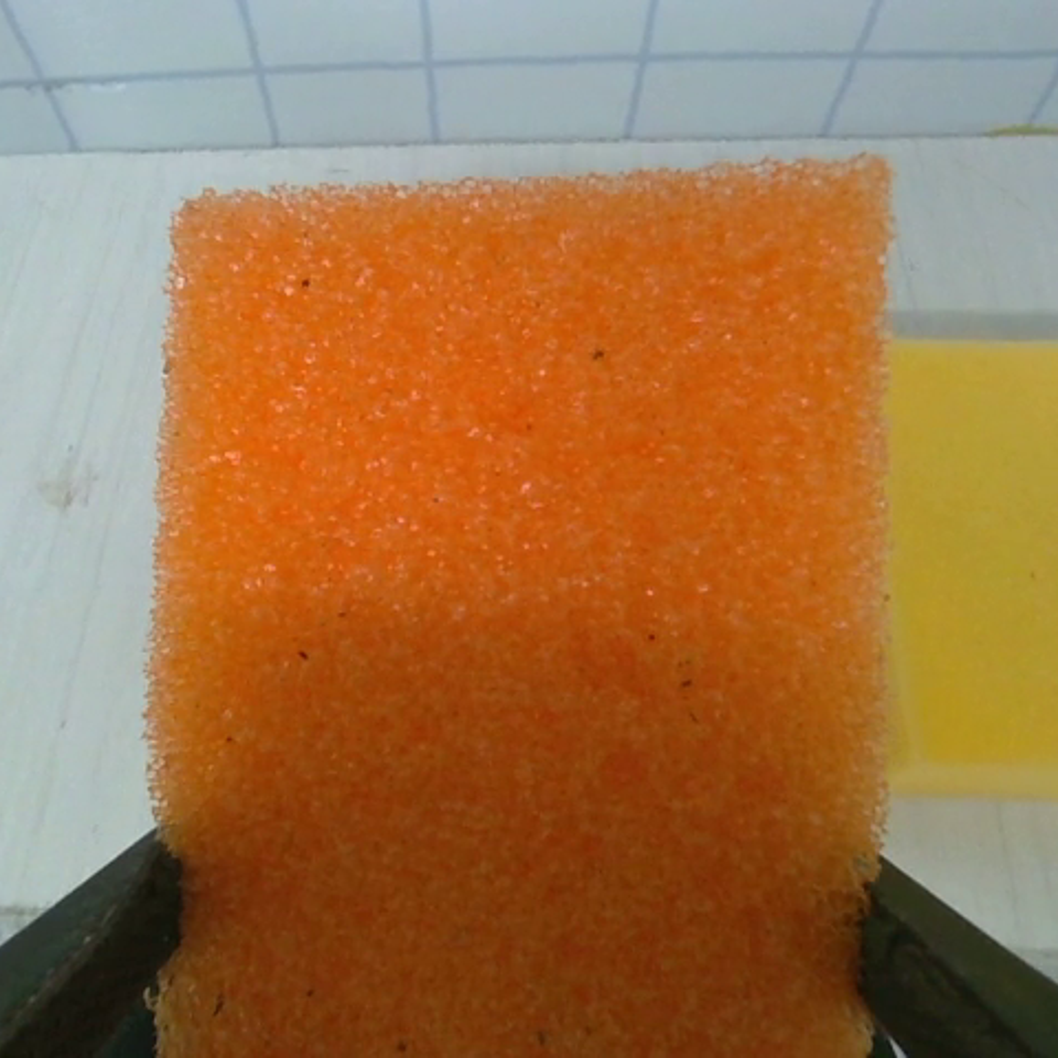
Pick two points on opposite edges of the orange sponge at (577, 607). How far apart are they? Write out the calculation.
Physical size ≈ 6.5 cm
Edges: (155, 607), (882, 607)
Apparent size = 882 - 155 = 727 px
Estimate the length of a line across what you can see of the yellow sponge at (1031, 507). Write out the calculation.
Physical size ≈ 8.6 cm
Edges: (1031, 344), (1031, 796)
Apparent size = 796 - 344 = 452 px
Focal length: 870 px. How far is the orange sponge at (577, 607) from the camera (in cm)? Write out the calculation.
Distance from the camera = focal length × physical size / apparent size = 870 × 6.5 / 727 = 7.8 cm
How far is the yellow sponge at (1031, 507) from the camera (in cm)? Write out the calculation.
Distance from the camera = focal length × physical size / apparent size = 870 × 8.6 / 452 = 16.6 cm
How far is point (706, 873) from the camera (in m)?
0.070
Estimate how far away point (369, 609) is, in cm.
7.7
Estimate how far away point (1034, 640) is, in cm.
14.9
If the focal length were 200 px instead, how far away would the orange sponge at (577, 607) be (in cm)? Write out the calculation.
Distance from the camera = focal length × physical size / apparent size = 200 × 6.5 / 727 = 1.8 cm
